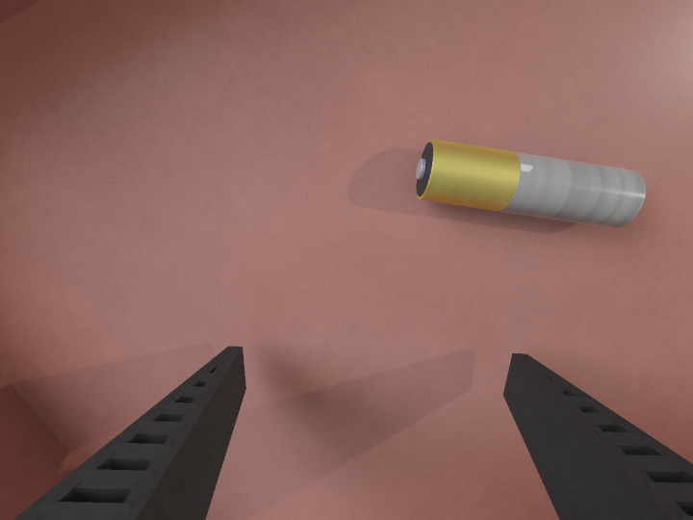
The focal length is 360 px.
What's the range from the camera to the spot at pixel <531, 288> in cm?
10.5
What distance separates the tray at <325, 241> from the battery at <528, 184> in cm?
5.1
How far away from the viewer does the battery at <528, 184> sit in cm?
8.2
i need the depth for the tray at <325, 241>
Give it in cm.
10.0
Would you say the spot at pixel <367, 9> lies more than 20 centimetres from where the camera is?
No
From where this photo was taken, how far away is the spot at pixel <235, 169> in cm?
9.4
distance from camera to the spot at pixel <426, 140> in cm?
9.2
